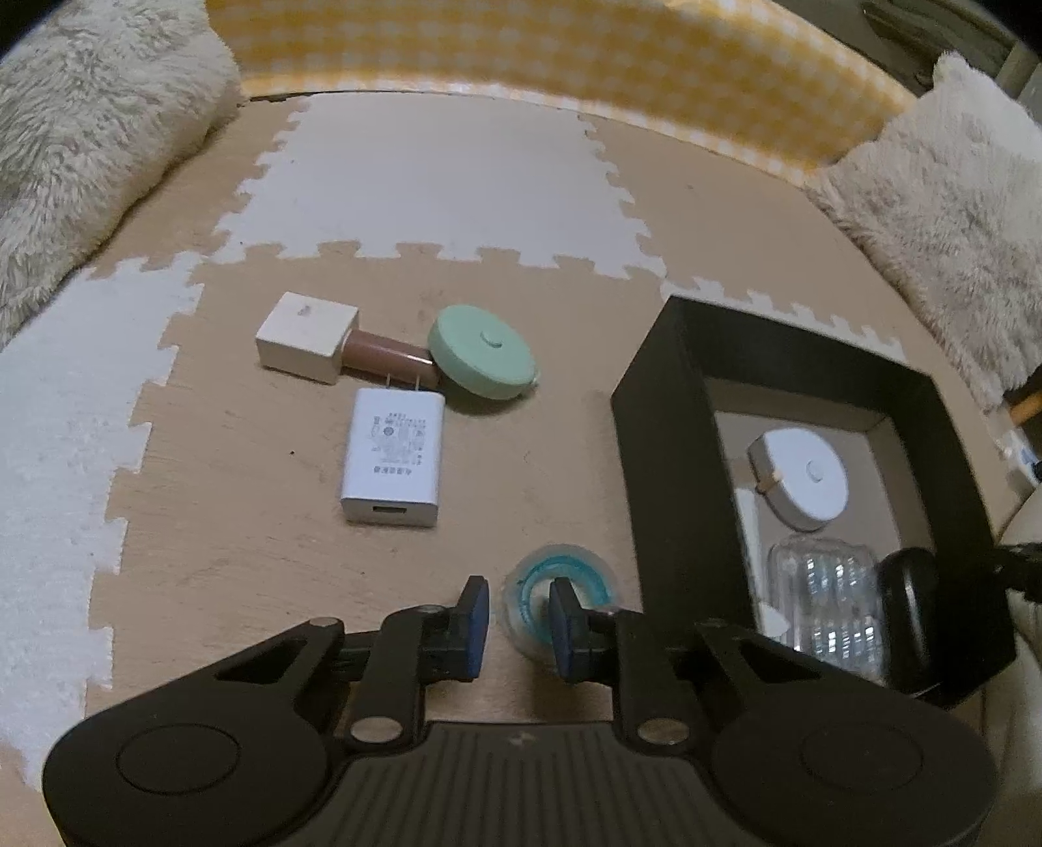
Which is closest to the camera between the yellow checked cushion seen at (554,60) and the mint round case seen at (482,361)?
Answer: mint round case
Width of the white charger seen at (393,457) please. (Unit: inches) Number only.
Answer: 1.3
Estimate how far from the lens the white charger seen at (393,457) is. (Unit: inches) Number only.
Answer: 6.7
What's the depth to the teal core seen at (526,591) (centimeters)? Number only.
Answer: 17.3
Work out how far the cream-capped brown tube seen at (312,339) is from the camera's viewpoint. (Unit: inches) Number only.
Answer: 7.5
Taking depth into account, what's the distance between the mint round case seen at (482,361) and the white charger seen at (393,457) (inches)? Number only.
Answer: 2.2
